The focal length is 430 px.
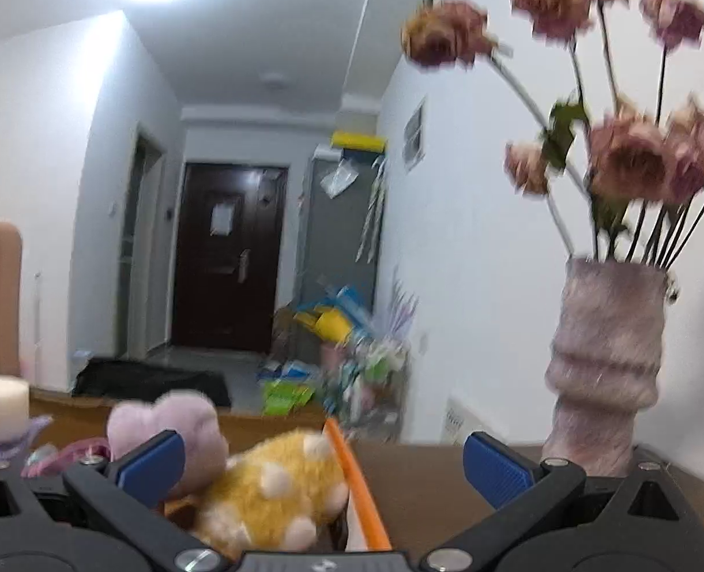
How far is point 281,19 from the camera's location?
2594 mm

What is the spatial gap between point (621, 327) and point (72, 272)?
2783 mm

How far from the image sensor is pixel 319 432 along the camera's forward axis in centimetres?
33.3

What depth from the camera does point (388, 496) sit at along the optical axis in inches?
13.69

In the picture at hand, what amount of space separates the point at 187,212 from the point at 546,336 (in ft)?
14.29

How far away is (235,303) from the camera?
15.056 feet

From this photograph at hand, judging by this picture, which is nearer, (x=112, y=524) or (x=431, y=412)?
(x=112, y=524)

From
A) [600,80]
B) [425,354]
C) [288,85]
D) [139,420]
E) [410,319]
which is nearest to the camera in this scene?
[139,420]

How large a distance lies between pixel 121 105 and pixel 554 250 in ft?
10.01

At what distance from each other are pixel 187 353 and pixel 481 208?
388.2cm

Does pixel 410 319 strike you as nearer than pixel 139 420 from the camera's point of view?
No

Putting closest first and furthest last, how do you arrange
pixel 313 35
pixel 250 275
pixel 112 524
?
pixel 112 524 < pixel 313 35 < pixel 250 275

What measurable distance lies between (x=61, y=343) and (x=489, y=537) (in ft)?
9.38

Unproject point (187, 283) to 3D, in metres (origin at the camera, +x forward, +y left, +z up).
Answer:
(4.510, 1.808, 0.054)

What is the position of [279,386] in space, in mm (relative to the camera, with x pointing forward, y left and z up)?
(2491, 429, -598)

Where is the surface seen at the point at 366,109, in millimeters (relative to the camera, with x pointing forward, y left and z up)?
(3578, -147, 1563)

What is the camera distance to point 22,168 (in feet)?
7.08

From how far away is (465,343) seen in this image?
1347mm

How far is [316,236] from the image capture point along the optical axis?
292.6cm

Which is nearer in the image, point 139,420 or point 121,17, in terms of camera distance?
point 139,420

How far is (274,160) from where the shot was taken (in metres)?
4.56

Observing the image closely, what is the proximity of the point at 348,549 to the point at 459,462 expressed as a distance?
0.914 feet

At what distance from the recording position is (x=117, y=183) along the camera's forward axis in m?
2.85
